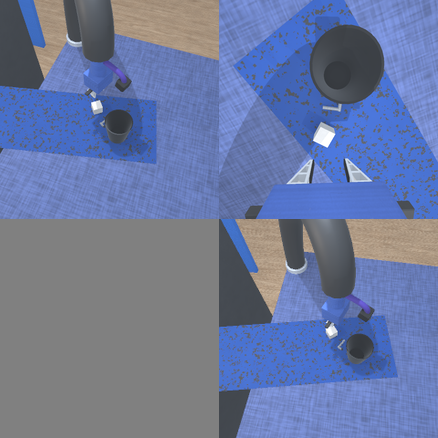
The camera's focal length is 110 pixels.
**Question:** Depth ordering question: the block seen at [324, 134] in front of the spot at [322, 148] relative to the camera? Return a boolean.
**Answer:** True

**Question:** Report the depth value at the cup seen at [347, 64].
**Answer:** 0.208 m

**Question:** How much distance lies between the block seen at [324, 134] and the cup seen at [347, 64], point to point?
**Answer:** 0.138 m

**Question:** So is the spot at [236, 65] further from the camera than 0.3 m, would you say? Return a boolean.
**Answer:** False

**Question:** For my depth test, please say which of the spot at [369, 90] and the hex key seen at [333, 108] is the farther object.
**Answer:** The hex key seen at [333, 108]

